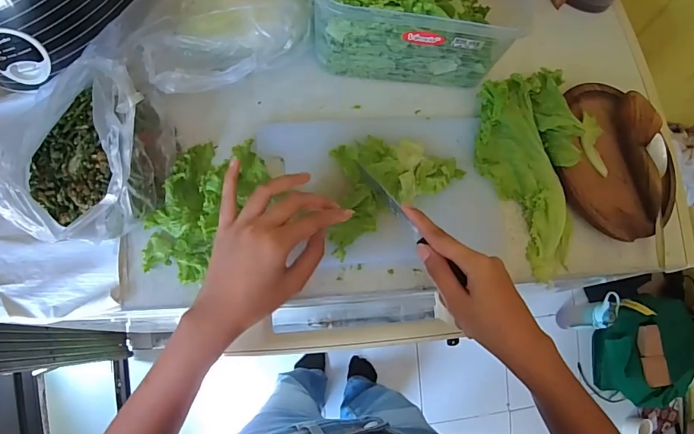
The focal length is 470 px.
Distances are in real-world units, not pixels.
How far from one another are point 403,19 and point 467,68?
0.355 feet

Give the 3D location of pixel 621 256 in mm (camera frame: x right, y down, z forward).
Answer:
(316, 37, 471)

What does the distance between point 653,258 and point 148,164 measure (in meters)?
0.558

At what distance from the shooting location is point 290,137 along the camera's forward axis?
0.459m

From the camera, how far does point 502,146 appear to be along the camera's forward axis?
46.6cm

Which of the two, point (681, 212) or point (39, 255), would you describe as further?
point (681, 212)

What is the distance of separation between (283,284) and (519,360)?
0.200 meters

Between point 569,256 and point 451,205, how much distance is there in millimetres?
146

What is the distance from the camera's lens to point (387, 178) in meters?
0.442

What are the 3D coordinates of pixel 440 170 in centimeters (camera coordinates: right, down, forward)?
(9.0, -4.5, 44.6)

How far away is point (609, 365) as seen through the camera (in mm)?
1269

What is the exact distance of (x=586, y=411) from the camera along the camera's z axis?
338 mm

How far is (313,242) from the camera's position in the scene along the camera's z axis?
1.259 feet

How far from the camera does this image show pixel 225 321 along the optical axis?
34.5 centimetres

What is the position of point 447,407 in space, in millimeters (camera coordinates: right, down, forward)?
(302, 553, 1275)

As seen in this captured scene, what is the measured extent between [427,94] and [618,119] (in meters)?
0.238

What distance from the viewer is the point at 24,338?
26.59 inches

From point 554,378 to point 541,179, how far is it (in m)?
0.208

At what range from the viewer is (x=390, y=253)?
44.4cm
